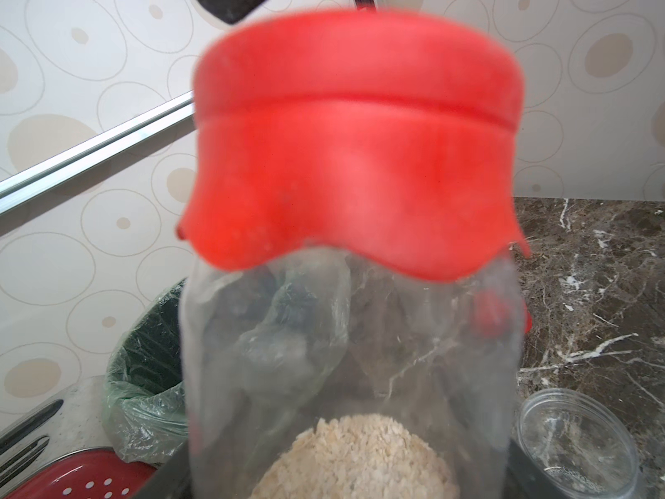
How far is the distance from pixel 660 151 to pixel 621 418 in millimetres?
447

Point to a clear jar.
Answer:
(349, 346)

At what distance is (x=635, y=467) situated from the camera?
23.3 centimetres

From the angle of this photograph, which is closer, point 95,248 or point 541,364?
point 541,364

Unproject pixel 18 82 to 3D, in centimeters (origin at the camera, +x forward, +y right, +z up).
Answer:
(39.8, -42.0, 21.0)

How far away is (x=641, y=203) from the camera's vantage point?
43.3cm

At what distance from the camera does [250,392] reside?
6.6cm

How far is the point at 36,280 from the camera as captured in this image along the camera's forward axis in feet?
1.428

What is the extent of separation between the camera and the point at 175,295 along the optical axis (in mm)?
342

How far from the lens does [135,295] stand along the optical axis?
51.2 centimetres

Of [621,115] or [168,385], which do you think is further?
[621,115]

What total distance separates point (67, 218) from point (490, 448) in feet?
1.919

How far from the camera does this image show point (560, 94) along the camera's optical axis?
0.494 m

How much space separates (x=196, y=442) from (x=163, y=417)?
0.544 feet

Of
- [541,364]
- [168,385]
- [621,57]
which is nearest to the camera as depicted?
[168,385]

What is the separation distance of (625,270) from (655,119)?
0.261 meters

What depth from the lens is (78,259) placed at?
1.506 feet

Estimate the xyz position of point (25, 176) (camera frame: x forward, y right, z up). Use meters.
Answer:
(0.387, -0.401, 0.090)
